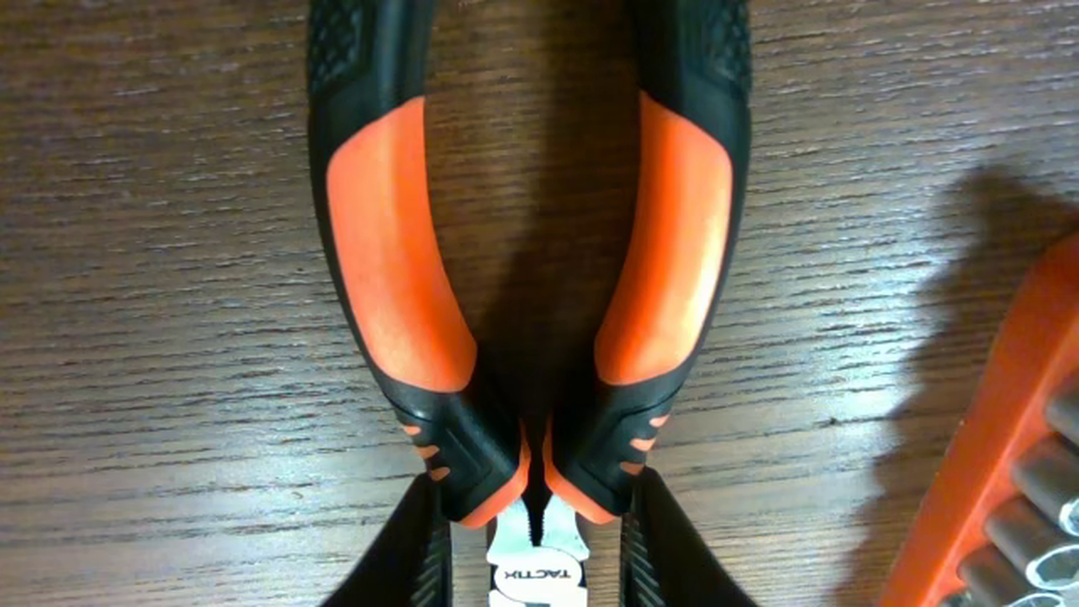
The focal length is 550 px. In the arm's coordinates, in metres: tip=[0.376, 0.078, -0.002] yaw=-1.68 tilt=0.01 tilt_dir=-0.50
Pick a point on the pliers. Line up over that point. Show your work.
Pliers: at (368, 34)
Going straight down, the gripper lands at: (536, 477)
Gap right in the picture ≈ -0.019 m
Gap up in the picture ≈ 0.071 m
Picture right, in the arm's axes = (cos(yaw), sin(yaw)) = (cos(-1.68), sin(-1.68)) = (-0.109, -0.994)
Picture up, in the arm's axes = (-sin(yaw), cos(yaw)) = (0.994, -0.109)
Move = gap right × picture right + gap up × picture up = -0.019 × (-0.109, -0.994) + 0.071 × (0.994, -0.109) = (0.073, 0.011) m
New position = tip + move = (0.376, 0.078) + (0.073, 0.011) = (0.449, 0.089) m
Length of the move = √(0.073² + 0.011²) = 0.074 m
Lined up before the move (within 0.02 m)? 0.074 ≥ 0.02, so no
